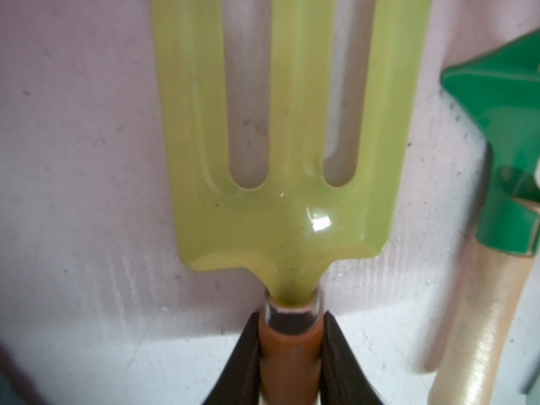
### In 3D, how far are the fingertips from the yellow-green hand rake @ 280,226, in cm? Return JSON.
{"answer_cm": 4.7}

